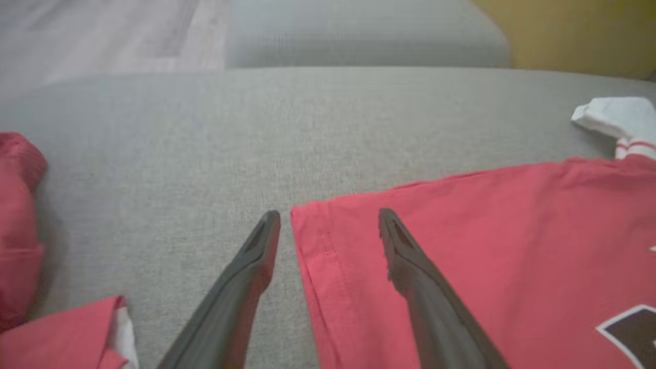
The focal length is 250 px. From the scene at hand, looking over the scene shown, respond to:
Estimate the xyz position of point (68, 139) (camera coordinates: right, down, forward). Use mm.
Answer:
(-204, -45, 188)

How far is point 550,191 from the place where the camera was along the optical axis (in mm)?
174

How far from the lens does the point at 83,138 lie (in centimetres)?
18.9

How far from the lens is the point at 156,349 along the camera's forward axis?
11.2 cm

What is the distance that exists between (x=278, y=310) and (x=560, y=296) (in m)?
0.16

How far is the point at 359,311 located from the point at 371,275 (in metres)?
0.02

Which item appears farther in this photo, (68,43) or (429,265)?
(68,43)

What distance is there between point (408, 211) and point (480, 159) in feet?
0.29

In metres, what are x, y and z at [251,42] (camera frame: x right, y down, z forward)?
(-0.124, -0.249, 0.402)

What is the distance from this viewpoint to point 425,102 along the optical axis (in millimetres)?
242

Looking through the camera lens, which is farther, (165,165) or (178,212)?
(165,165)

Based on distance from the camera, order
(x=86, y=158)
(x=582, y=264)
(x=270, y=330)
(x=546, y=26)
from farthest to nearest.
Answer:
1. (x=546, y=26)
2. (x=86, y=158)
3. (x=582, y=264)
4. (x=270, y=330)

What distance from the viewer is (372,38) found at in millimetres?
419

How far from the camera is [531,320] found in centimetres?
12.7

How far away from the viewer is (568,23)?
428 millimetres

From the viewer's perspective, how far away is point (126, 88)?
0.23 meters

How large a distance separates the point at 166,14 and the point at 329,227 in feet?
5.14

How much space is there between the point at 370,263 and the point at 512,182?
12.3 cm

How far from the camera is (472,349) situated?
2.14 inches

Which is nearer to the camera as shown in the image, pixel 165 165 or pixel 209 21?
pixel 165 165

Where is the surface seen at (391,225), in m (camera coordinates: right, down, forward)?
(0.024, 0.011, 0.095)

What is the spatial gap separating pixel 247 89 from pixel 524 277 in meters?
0.26

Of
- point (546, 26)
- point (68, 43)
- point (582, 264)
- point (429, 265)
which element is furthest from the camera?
point (68, 43)
